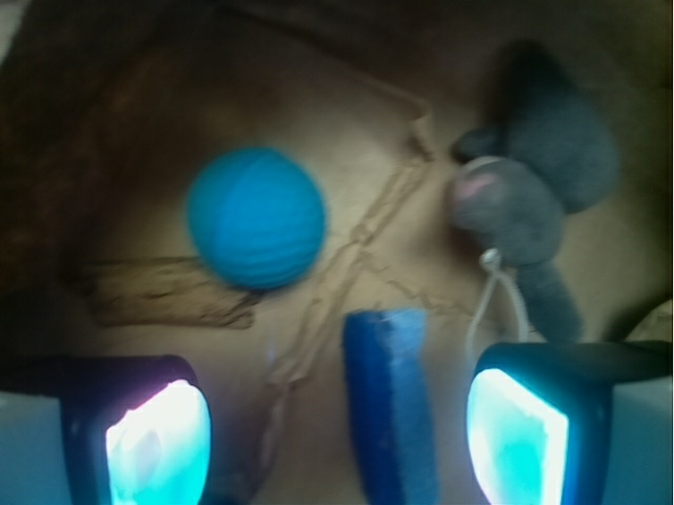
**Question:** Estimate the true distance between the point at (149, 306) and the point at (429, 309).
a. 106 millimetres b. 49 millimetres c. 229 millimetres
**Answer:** a. 106 millimetres

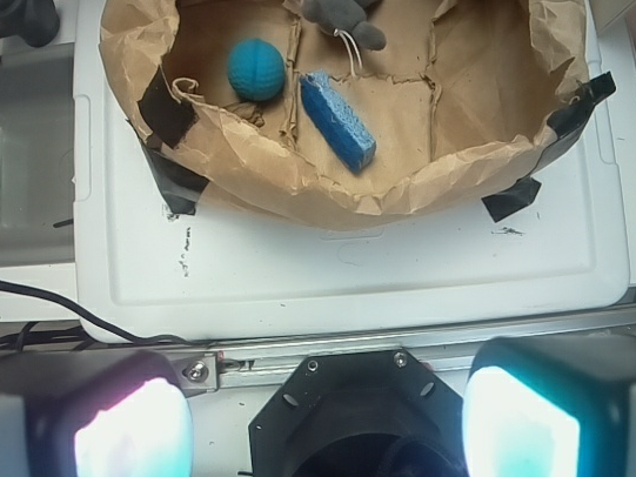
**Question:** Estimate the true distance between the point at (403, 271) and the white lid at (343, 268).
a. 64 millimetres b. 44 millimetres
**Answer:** b. 44 millimetres

